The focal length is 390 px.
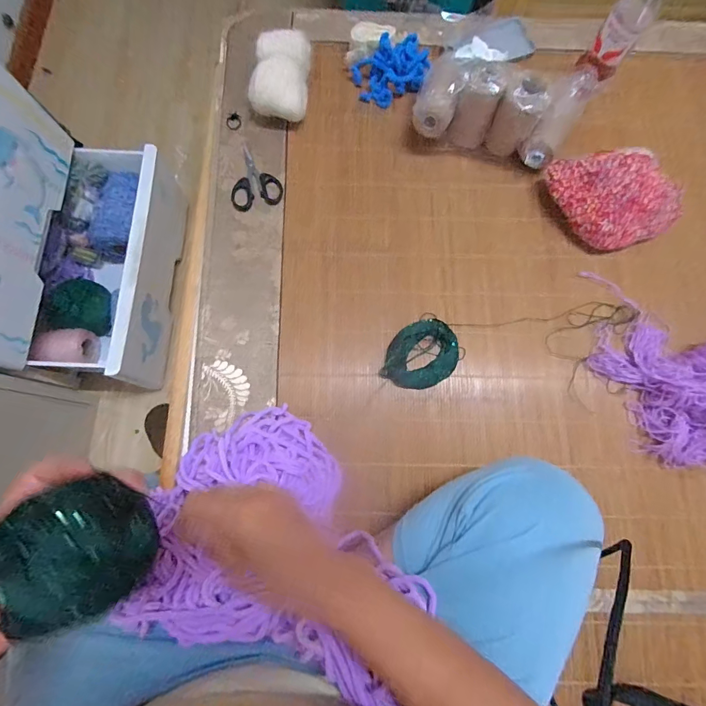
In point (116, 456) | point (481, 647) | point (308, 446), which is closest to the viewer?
point (481, 647)

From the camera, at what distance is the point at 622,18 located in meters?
0.541

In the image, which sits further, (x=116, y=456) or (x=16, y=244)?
(x=116, y=456)

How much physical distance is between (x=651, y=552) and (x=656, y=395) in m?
0.195

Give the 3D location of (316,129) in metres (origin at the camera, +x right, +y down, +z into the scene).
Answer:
(-0.060, -0.362, 0.626)

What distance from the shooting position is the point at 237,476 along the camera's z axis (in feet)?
1.403

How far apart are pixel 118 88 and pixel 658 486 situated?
1850 mm

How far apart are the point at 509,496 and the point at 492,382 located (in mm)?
197

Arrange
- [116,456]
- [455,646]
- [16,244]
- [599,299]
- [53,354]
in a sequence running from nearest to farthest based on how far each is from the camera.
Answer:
1. [455,646]
2. [599,299]
3. [16,244]
4. [53,354]
5. [116,456]

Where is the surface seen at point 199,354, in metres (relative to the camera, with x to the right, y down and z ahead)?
(-0.216, 0.003, 0.544)

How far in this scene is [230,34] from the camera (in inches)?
26.06

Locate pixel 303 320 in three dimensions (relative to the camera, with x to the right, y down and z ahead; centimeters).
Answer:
(-7.1, -4.7, 55.2)

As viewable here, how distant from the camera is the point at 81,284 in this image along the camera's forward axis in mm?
1022

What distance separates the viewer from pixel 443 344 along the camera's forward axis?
21.04 inches

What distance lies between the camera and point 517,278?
22.12 inches

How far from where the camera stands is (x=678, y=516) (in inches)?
19.20

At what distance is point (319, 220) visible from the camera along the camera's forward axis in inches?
23.05

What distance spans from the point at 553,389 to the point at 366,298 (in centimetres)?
29.0

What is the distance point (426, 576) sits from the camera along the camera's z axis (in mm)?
360

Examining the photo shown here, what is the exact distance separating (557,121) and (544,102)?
0.042 m

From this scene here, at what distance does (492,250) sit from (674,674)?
1.848 feet

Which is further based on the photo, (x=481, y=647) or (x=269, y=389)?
(x=269, y=389)

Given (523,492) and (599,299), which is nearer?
(523,492)
